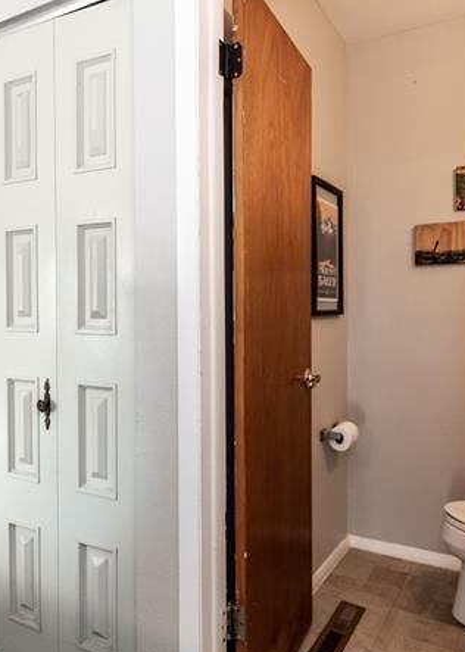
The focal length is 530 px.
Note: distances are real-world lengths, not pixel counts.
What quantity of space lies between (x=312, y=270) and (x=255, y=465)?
3.66 ft

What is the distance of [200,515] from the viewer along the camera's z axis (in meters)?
1.33

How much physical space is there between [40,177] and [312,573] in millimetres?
1855

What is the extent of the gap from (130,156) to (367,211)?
1.66 metres

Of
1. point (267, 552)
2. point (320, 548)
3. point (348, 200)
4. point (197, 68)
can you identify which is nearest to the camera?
point (197, 68)

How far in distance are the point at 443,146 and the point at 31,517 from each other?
244 centimetres

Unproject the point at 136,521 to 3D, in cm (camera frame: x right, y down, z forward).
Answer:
(-27, 55, 144)

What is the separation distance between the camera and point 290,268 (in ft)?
6.05

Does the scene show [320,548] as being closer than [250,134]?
No

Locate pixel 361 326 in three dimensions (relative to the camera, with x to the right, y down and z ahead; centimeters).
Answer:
(69, 1, 283)

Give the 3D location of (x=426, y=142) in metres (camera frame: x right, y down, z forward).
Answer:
(0.96, -0.90, 2.68)

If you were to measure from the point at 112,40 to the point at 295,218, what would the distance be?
78 cm

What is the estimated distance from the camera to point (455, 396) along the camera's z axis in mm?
2568

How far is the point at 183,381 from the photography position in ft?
4.47

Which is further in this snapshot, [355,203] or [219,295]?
[355,203]

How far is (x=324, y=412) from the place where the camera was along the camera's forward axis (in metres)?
2.52

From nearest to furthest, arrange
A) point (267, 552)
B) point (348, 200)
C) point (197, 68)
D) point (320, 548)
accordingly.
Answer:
point (197, 68), point (267, 552), point (320, 548), point (348, 200)

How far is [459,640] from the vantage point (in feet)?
6.33

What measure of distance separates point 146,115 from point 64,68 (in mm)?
388

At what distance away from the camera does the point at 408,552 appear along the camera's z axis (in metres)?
2.63

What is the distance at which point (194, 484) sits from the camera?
4.39 ft

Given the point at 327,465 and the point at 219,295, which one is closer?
the point at 219,295

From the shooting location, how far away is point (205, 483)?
134cm
